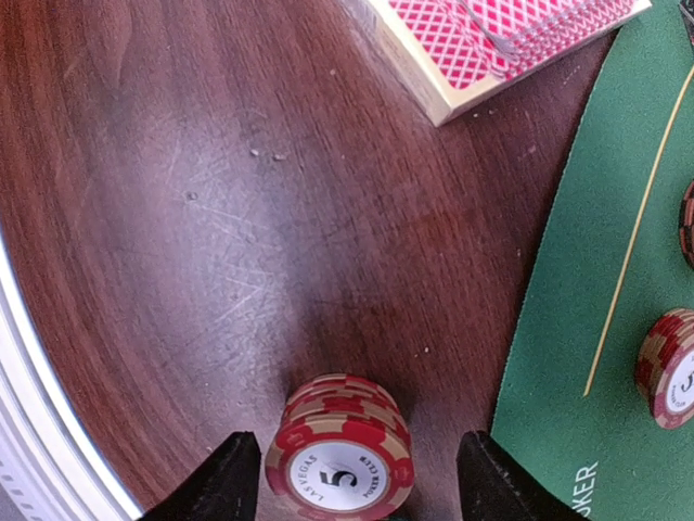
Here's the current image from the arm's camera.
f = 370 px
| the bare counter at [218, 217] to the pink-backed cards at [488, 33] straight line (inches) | 4 |
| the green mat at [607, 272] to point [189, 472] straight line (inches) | 7 |
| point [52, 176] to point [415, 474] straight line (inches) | 7 |
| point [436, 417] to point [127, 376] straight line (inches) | 4 |
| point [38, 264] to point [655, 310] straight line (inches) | 10 |
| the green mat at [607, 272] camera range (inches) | 4 |
